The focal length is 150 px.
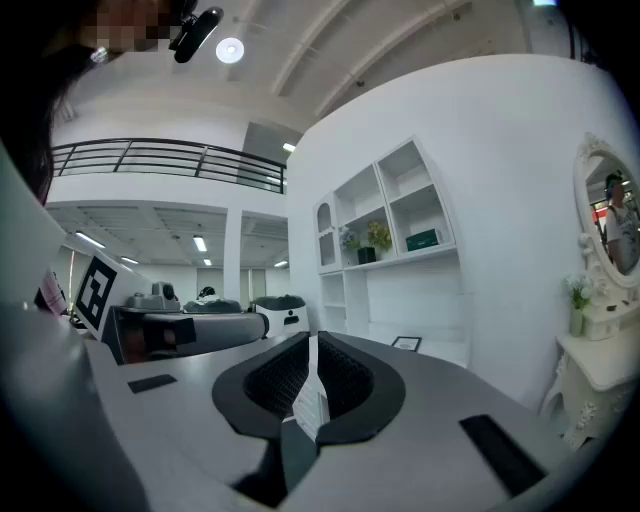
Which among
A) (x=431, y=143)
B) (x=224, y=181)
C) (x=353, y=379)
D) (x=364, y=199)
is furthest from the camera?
(x=224, y=181)

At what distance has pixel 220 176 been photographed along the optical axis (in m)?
2.33

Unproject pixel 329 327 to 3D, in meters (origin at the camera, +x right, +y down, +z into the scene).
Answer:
(0.084, 0.609, 1.196)

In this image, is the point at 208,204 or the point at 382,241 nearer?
the point at 382,241

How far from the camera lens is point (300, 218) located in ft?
7.09

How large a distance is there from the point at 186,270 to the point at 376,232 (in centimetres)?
681.9

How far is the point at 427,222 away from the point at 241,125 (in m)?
4.41

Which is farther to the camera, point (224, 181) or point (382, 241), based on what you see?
point (224, 181)

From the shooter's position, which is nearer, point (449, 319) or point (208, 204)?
point (449, 319)

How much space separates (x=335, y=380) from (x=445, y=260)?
0.95m

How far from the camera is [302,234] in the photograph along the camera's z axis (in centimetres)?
206.4

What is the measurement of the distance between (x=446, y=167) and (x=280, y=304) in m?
1.71

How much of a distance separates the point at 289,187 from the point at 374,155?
6.066 ft

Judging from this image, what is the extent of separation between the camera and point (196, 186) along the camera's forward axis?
180.0cm

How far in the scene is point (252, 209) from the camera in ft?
7.32

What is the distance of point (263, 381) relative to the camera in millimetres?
60

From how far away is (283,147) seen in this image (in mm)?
3478

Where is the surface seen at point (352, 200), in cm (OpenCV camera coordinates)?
(29.6, -49.1, 129.3)

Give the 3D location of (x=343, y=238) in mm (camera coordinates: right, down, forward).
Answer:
(167, -116, 1034)

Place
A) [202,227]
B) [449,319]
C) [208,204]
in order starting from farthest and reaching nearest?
[202,227] → [208,204] → [449,319]

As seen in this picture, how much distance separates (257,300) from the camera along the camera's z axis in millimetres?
1518

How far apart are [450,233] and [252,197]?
100.36 inches

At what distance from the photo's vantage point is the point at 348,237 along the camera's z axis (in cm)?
102.1
